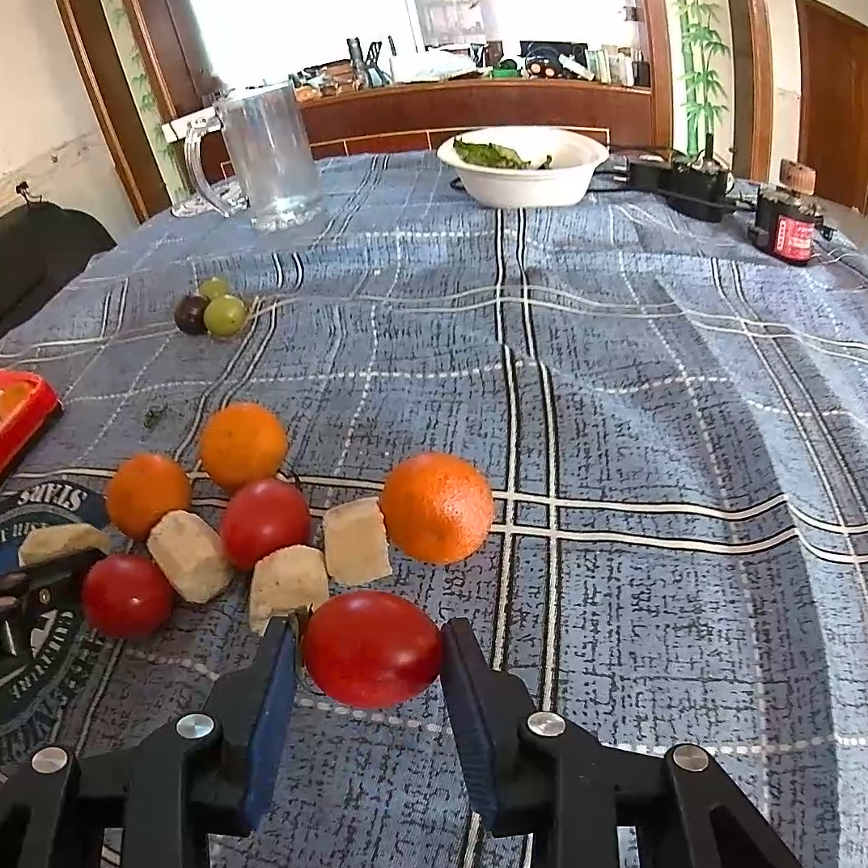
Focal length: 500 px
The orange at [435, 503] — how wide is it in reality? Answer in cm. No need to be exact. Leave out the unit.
4
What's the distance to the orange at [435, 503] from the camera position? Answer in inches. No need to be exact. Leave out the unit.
6
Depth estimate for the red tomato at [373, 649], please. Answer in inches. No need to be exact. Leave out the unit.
4
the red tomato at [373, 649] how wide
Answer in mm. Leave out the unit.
32
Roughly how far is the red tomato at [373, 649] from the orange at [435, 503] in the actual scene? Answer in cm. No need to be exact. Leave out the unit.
5
